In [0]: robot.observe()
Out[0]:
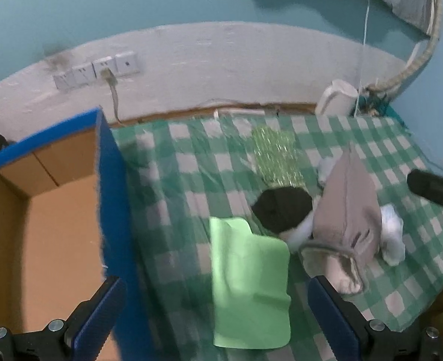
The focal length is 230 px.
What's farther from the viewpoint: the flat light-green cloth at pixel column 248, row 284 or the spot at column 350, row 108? The spot at column 350, row 108 is the farther one.
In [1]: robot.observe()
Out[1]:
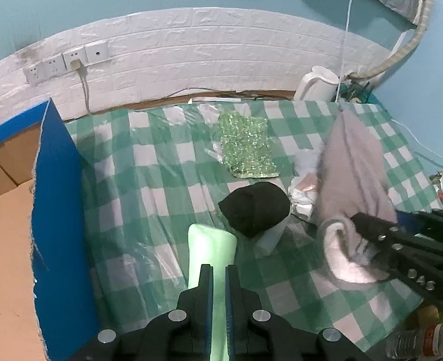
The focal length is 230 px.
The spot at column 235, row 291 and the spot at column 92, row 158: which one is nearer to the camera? Pretty sure it's the spot at column 235, row 291.
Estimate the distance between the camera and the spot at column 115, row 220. Approximately 230 mm.
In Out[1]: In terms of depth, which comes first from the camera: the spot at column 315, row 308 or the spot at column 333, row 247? The nearer one is the spot at column 333, row 247.
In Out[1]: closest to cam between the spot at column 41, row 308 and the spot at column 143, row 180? Pretty sure it's the spot at column 41, row 308.
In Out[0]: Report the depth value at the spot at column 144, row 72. It's about 752 mm away.
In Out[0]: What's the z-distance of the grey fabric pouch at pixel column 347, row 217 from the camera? Roughly 219 mm from the viewpoint.
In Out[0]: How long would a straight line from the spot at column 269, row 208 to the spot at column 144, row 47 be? ~726 mm
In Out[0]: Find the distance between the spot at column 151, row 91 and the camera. It's 831 mm away.
